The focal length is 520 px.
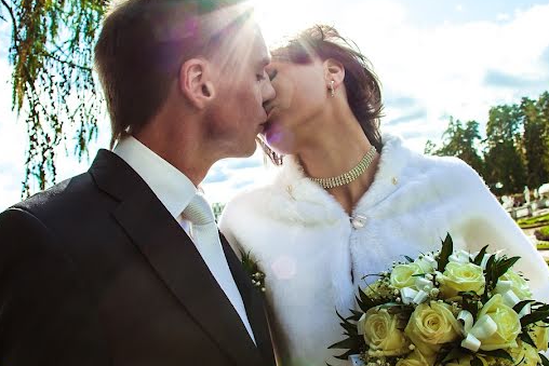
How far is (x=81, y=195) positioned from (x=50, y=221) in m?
0.15

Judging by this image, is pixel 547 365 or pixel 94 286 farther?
pixel 547 365

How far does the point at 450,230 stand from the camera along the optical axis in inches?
86.3

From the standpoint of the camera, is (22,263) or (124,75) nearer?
(22,263)

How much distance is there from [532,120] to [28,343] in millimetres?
79401

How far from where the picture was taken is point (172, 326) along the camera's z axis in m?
1.33

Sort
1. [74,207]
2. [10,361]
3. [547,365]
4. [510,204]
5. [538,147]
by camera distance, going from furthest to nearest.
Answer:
[538,147] → [510,204] → [547,365] → [74,207] → [10,361]

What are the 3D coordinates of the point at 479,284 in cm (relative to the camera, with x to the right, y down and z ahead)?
(59, 30, 153)

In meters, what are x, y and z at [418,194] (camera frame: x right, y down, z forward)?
(0.59, 0.05, 2.20)

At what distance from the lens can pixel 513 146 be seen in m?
73.0

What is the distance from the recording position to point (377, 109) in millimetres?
2621

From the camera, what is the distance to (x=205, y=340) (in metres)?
1.36

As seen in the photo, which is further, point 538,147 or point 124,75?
point 538,147

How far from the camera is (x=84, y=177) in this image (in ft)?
5.00

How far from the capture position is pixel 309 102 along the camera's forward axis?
2.33 m

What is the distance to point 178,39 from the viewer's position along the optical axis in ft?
5.45

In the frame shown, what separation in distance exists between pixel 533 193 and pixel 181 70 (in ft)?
180

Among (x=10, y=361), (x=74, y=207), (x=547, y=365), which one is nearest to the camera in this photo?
(x=10, y=361)

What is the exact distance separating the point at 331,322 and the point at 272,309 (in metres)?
0.26

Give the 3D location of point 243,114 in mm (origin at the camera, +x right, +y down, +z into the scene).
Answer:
(-107, -226, 1758)

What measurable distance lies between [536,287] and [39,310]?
1937 millimetres

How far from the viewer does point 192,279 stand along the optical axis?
141 centimetres

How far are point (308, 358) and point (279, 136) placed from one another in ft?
3.20
